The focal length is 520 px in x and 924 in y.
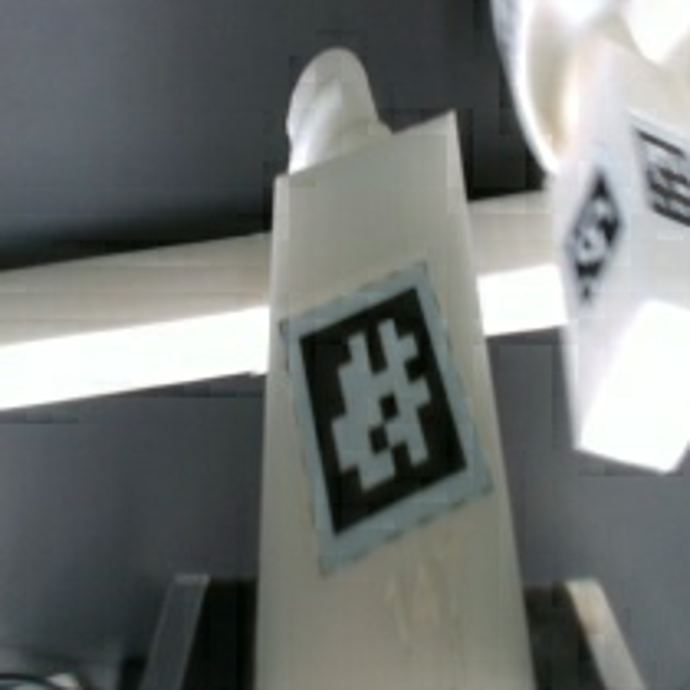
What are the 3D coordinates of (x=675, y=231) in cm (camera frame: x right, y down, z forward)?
(9.9, -1.9, 15.6)

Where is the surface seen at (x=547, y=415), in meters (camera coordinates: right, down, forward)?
(0.115, 0.023, 0.296)

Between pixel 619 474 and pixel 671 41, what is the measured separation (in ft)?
0.56

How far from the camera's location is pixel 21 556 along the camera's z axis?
32.4 centimetres

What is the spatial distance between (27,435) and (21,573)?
8.0 centimetres

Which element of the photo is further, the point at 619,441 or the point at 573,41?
the point at 573,41

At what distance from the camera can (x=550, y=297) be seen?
22.1 centimetres

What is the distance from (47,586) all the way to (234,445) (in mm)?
147

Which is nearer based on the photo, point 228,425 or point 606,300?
point 606,300

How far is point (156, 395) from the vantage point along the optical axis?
27.6 cm

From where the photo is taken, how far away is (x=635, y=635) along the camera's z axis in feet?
1.31

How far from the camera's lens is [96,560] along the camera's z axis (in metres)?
0.33

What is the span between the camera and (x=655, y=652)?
410mm

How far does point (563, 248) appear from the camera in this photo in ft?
0.61

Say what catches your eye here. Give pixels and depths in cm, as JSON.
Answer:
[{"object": "rail", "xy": [106, 323], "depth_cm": 21.7}]

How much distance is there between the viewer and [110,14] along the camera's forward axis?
197 millimetres

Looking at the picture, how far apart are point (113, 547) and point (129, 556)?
0.01 meters

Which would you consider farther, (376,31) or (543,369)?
(543,369)
